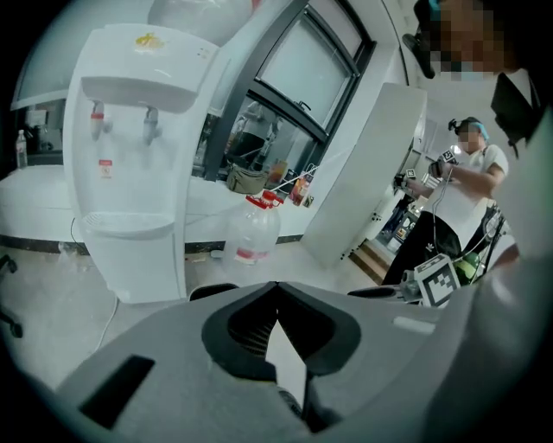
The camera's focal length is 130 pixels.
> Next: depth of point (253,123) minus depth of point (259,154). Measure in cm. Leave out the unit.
-24.6
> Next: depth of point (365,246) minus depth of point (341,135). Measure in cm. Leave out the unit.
65.2
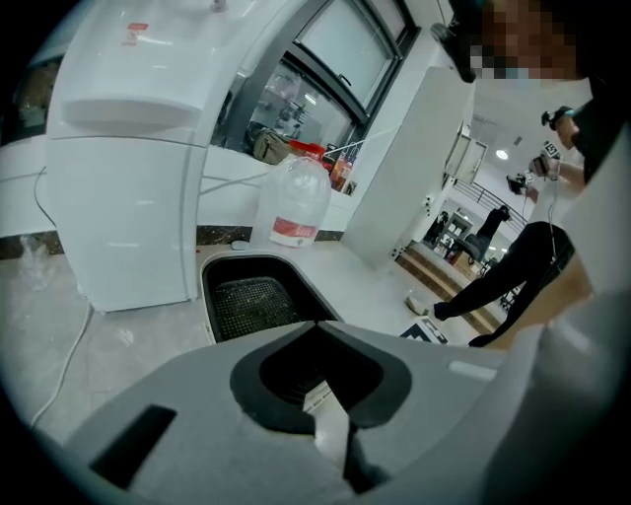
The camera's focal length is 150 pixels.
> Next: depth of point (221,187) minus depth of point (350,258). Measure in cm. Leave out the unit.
-61.3
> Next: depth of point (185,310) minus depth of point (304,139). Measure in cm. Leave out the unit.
-76.9
